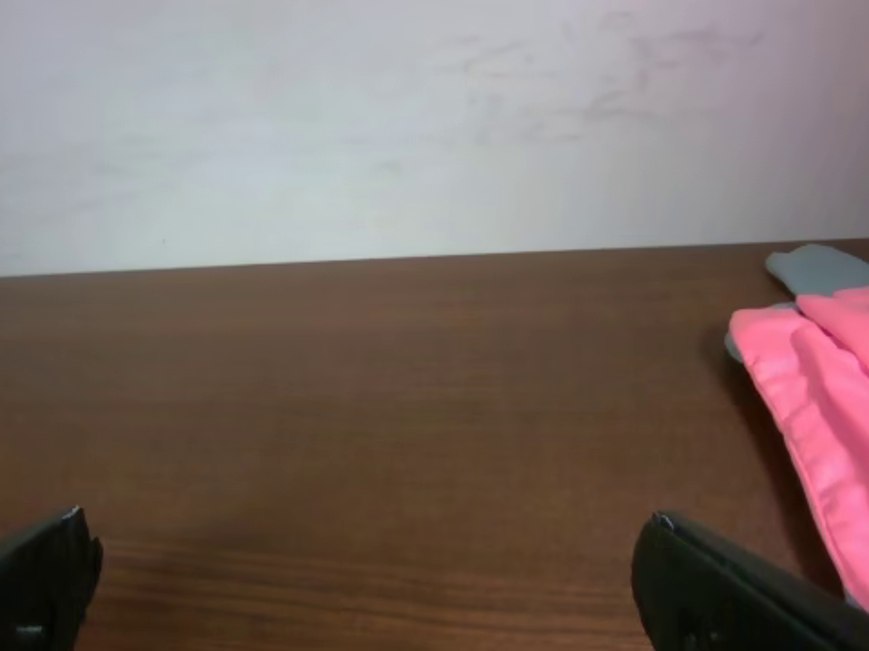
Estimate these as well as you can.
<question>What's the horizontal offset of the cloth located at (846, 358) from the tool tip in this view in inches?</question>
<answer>About 11.0 inches to the right.</answer>
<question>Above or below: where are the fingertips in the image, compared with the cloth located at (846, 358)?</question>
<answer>The fingertips appear below the cloth located at (846, 358) in the image.</answer>
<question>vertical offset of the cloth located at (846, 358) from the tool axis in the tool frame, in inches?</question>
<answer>It's 3.4 inches down in the gripper's frame.</answer>
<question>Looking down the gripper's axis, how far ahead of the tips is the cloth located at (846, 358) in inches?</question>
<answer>The cloth located at (846, 358) is 9.0 inches ahead.</answer>
